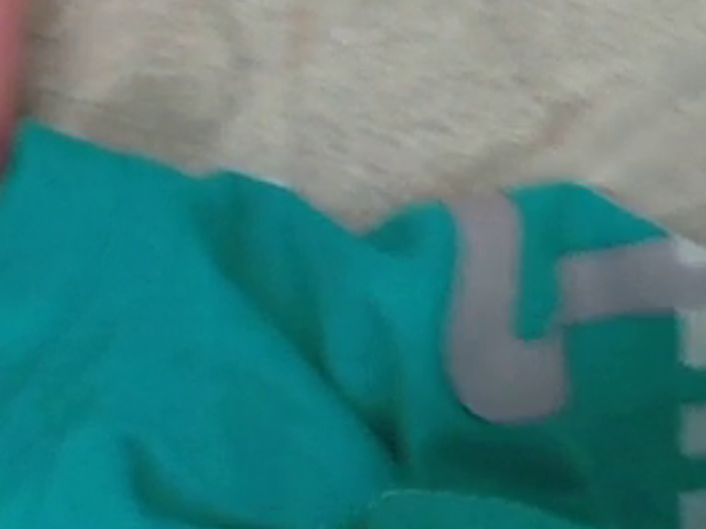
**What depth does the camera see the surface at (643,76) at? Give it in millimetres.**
approximately 174 mm

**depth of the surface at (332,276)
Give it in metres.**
approximately 0.159 m

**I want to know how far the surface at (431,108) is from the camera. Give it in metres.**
approximately 0.167 m

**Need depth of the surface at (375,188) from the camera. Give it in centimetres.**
approximately 16.7 cm

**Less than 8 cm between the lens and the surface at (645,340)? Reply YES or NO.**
NO

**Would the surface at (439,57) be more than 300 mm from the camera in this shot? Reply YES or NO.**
NO

